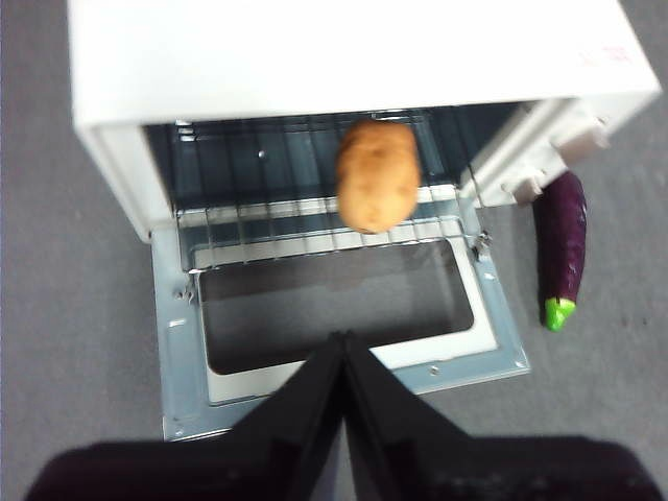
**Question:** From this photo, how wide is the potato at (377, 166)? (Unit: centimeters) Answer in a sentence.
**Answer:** The physical width of the potato at (377, 166) comes out to 5.9 cm.

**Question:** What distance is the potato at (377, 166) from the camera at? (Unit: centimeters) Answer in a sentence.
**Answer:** The potato at (377, 166) lies at roughly 33.0 cm from the camera.

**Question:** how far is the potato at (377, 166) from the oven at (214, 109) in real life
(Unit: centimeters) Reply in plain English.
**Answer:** Straight-line distance, the oven at (214, 109) to the potato at (377, 166): 12.6 cm.

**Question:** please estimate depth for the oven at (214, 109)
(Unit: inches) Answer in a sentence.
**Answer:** The z-distance from the camera to the oven at (214, 109) is 9.6 in.

